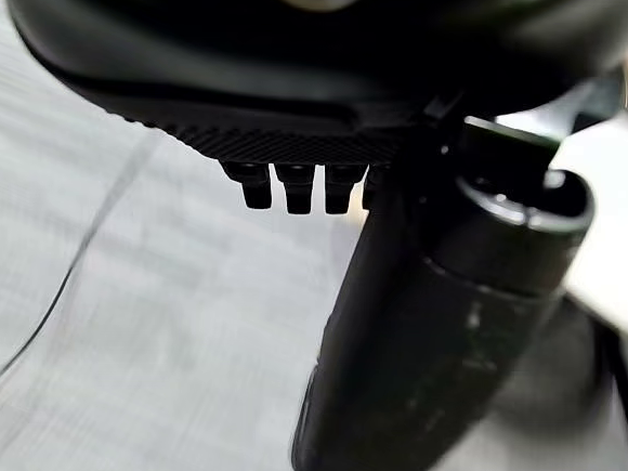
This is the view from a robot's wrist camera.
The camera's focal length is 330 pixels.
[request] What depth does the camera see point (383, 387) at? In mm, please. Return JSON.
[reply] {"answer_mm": 69}
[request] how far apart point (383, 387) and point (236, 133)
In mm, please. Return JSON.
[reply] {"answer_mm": 63}
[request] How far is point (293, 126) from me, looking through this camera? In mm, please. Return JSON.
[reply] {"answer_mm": 62}
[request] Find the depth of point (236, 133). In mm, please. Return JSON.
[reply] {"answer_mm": 72}
